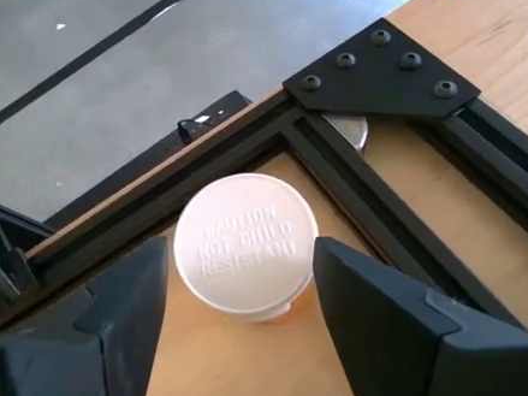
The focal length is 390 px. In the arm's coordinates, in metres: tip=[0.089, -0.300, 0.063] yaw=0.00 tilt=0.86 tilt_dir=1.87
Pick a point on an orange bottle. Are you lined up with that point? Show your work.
Orange bottle: at (247, 247)
Spot straight below the gripper: (252, 256)
Gap right in the image ≈ -0.001 m
Gap up in the image ≈ 0.003 m
Image right, in the arm's axes = (cos(yaw), sin(yaw)) = (cos(0.00), sin(0.00)) = (1.000, 0.000)
Image up, in the arm's axes = (-sin(yaw), cos(yaw)) = (0.000, 1.000)
Move = gap right · image right + gap up · image up = -0.001 · (1.000, 0.000) + 0.003 · (0.000, 1.000) = (-0.001, 0.003) m
Target = tip + move = (0.089, -0.300) + (-0.001, 0.003) = (0.088, -0.297) m
Distance to move = √((-0.001)² + 0.003²) = 0.003 m
Lined up (within 0.02 m)? 0.003 < 0.02, so yes
